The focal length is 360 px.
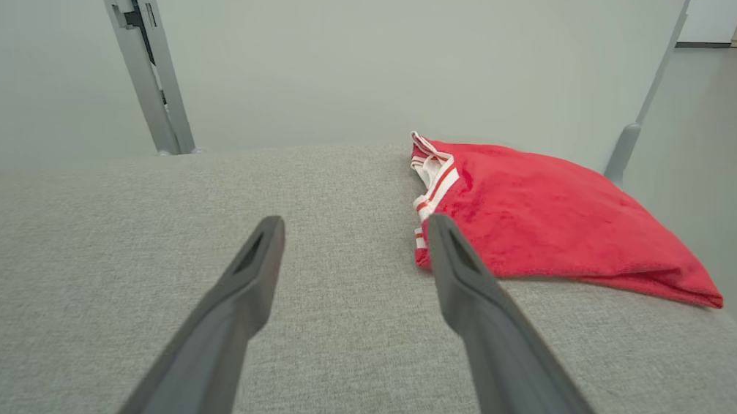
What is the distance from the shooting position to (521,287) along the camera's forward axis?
24.9 centimetres

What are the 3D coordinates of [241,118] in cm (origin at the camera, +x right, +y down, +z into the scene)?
(-24.4, -17.1, 67.6)

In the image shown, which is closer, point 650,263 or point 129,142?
point 650,263

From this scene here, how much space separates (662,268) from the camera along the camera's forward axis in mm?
251

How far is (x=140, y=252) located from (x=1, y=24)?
604 millimetres

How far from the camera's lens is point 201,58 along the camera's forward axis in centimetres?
60.3

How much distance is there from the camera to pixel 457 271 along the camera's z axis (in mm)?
88

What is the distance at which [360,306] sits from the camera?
0.744 feet

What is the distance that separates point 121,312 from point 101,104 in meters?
0.583

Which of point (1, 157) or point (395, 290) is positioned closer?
point (395, 290)

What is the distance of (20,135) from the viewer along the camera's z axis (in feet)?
2.033

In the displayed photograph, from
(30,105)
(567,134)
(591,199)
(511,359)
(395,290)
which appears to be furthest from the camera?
(567,134)

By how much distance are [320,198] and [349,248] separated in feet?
0.234

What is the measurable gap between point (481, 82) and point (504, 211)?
0.520 m

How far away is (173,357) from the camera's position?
6.1 centimetres

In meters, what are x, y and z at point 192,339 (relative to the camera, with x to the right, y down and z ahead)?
(-0.032, 0.025, 0.065)

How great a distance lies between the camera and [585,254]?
26.2 cm
